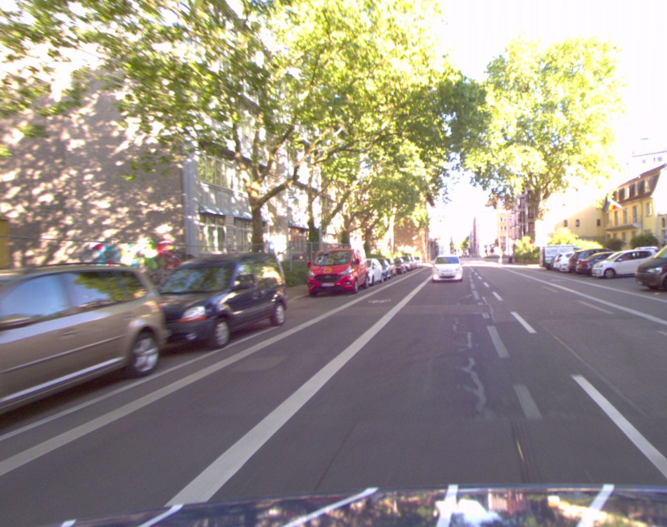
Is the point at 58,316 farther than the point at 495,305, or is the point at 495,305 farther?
the point at 495,305

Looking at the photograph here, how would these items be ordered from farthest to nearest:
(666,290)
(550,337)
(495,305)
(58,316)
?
(666,290), (495,305), (550,337), (58,316)

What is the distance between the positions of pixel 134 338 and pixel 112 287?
0.77 meters

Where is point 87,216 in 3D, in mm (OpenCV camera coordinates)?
(-11516, -2369, 27029)

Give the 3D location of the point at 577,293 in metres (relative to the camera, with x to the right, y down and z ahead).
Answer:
(8.82, 1.13, 14.92)

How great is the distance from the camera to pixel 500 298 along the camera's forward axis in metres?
14.5

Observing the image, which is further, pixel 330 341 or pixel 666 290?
pixel 666 290

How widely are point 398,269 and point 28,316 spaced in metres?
30.0

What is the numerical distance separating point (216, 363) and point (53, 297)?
282cm

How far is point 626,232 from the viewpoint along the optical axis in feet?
179

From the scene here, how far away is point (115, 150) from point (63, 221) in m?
4.43

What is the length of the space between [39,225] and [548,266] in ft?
108

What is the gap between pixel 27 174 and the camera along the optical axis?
2778cm

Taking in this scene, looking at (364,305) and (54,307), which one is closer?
(54,307)

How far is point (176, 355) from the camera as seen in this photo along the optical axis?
9.72 m

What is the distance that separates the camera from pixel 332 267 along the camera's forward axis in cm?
1961

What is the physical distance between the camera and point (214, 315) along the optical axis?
29.7 feet

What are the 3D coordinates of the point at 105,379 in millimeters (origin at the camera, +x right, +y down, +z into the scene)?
(-2685, 1466, 6819)

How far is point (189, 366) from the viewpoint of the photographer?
856cm

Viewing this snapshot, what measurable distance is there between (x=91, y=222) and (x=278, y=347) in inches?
817

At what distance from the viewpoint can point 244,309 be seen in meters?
10.1

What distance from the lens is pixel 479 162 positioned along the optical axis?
49.8 meters

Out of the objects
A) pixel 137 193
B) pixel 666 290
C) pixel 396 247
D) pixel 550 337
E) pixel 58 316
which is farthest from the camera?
pixel 396 247
